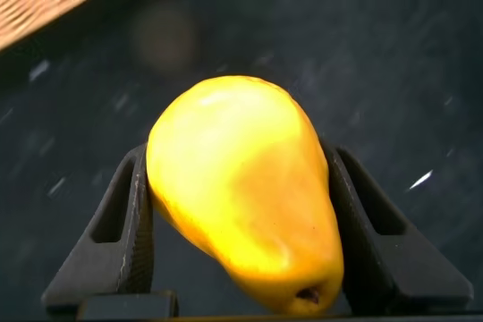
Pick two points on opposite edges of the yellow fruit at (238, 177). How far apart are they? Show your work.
Real span ≈ 7.3 cm
Edges: (221, 77), (260, 300)
Span in pixels = √((260 − 221)² + (300 − 77)²) = 226 px
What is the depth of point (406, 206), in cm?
25.6
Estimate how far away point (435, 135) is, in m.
0.26
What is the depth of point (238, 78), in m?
0.10
